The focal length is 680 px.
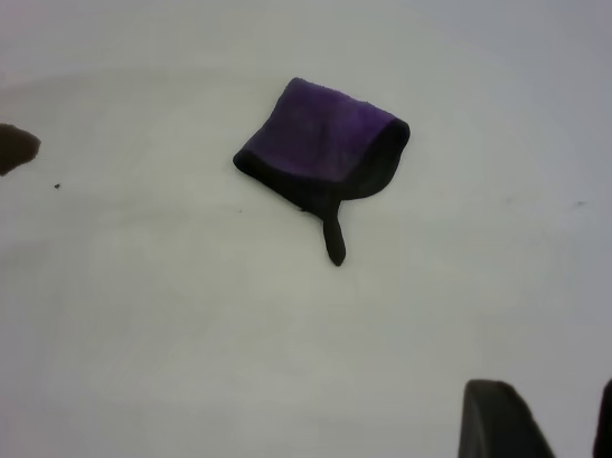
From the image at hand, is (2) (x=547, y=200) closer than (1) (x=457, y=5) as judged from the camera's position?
Yes

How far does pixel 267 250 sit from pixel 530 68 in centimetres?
31.6

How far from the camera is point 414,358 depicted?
1.634ft

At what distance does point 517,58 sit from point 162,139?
0.34 metres

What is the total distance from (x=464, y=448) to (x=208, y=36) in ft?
1.93

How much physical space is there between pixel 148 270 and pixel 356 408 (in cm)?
18.8

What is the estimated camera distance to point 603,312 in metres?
0.53

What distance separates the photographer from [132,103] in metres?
0.60

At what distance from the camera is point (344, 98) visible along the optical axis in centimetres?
60.6

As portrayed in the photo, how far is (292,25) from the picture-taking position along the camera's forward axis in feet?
2.19

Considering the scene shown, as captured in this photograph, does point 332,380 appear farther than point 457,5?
No

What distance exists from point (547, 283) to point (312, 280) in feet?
0.60

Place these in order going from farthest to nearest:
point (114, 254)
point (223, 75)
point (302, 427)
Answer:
1. point (223, 75)
2. point (114, 254)
3. point (302, 427)

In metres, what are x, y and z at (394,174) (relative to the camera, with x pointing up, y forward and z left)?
(0.046, 0.582, -0.075)

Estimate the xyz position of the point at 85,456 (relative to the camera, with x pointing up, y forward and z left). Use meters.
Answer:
(-0.151, 0.448, 0.146)

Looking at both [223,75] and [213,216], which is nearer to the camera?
[213,216]

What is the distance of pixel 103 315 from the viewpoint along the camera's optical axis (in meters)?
0.50

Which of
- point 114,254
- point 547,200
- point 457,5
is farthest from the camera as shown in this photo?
point 457,5

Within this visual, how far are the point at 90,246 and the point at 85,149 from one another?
0.315 feet

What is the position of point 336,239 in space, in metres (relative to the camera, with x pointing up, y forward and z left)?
(-0.008, 0.540, -0.024)

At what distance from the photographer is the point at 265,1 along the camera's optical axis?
2.236ft

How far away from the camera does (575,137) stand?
61.4 centimetres

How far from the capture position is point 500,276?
0.54 meters
